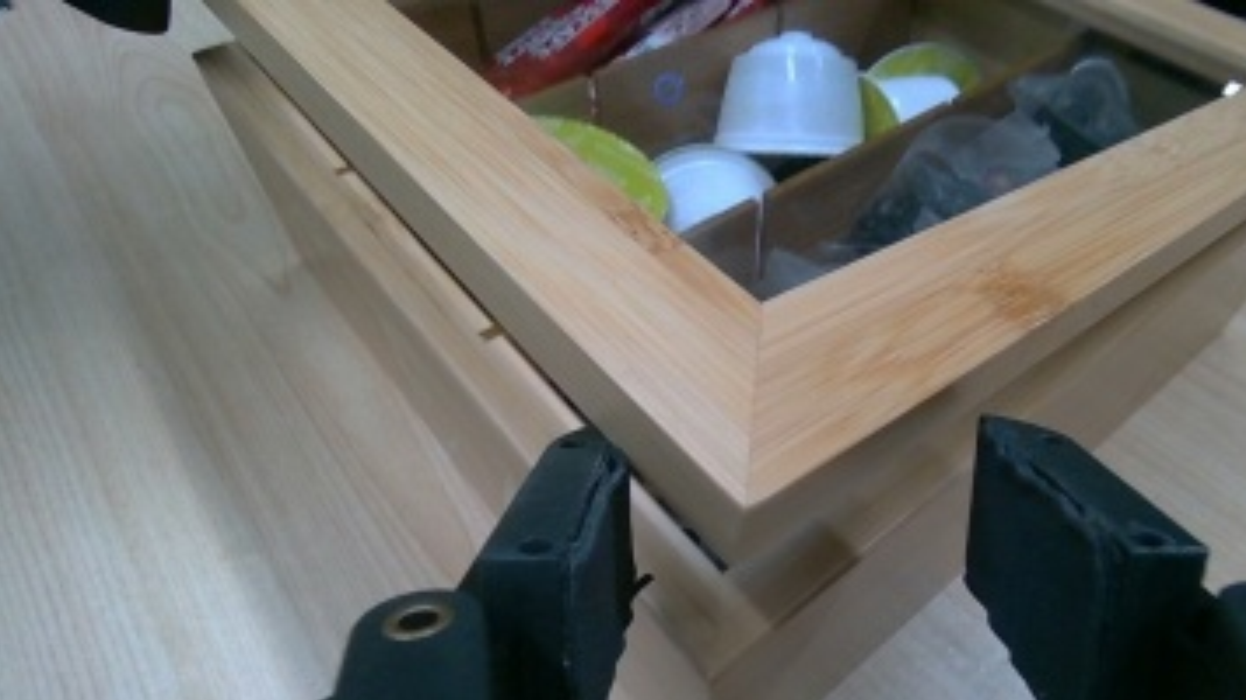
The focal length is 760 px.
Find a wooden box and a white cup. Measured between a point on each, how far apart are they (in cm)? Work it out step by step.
Wooden box: pixel (785, 404), depth ≈ 8.8 cm
White cup: pixel (792, 99), depth ≈ 21.4 cm
Difference across the image ≈ 8.9 cm
Depth difference = 21.4 − 8.8 = 12.6 cm
Total distance = √(difference across the image² + depth difference²) = √(8.9² + 12.6²) = 15.4 cm
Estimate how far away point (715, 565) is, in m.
0.10
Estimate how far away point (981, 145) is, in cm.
19.4
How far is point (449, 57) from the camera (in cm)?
16.1
